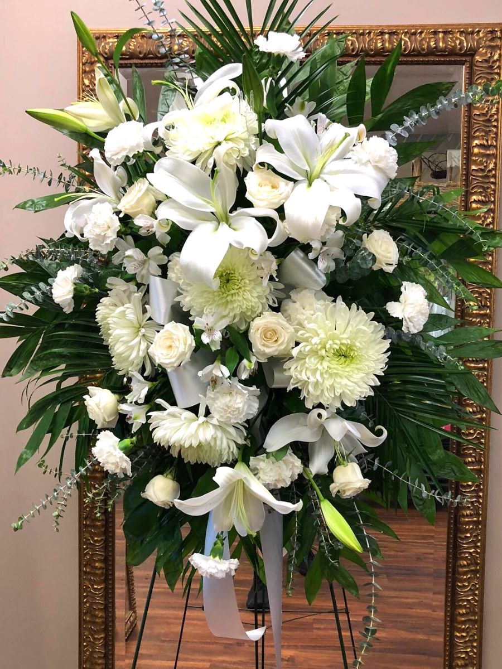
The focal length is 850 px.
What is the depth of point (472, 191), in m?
1.38
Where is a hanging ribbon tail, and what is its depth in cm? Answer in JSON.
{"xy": [223, 599], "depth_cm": 110.9}
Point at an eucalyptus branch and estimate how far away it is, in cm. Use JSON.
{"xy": [411, 484], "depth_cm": 110.7}
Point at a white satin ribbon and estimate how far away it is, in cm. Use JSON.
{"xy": [300, 271], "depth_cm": 102.9}
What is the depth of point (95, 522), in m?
1.46
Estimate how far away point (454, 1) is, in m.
1.41
